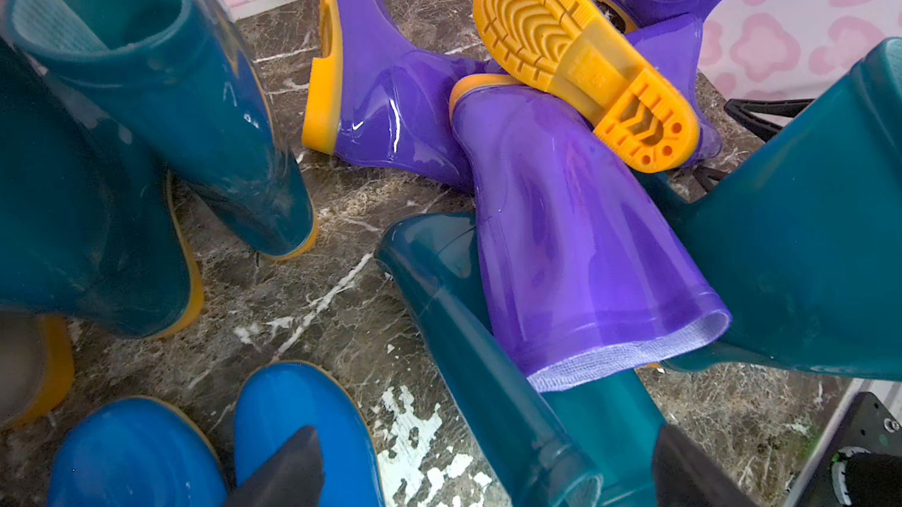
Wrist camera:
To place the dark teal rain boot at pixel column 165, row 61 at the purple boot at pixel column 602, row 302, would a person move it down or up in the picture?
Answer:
down
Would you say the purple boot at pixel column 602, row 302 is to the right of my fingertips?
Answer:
yes
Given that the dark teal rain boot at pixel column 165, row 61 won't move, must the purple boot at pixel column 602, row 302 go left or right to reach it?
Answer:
left
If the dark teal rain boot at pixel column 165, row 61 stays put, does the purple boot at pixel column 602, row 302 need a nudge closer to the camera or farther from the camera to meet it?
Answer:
closer
